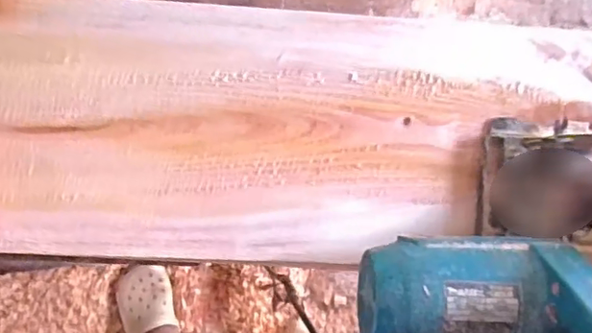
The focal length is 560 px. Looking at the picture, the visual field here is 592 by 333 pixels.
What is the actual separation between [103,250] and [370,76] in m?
0.25

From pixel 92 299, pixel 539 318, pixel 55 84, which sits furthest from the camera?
pixel 92 299

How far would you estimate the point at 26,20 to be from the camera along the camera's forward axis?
430 millimetres

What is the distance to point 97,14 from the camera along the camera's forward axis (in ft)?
1.41

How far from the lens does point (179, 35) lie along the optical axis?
0.43 metres

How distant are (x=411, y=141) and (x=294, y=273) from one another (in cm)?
81.4

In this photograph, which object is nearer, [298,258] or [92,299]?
[298,258]

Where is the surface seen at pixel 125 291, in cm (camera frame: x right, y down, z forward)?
(-35.3, 25.9, 113.9)

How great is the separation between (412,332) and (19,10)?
0.37 m

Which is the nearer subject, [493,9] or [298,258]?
[298,258]

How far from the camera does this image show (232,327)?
116.6 cm

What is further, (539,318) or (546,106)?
(546,106)

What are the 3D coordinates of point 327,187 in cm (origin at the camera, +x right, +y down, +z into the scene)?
(2.4, 1.7, 44.0)

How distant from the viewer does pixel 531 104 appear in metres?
0.46

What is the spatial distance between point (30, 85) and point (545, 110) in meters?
0.40

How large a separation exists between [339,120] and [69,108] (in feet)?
0.68

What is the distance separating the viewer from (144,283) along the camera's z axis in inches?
44.52

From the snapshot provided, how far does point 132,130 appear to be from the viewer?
432 mm

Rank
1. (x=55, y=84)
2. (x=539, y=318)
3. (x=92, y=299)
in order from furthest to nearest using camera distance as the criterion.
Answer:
(x=92, y=299)
(x=55, y=84)
(x=539, y=318)

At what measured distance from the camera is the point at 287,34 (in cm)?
44.4

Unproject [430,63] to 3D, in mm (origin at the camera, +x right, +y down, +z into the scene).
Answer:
(105, -80, 451)

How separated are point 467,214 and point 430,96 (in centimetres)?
9.8

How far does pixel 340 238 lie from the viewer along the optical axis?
441 mm
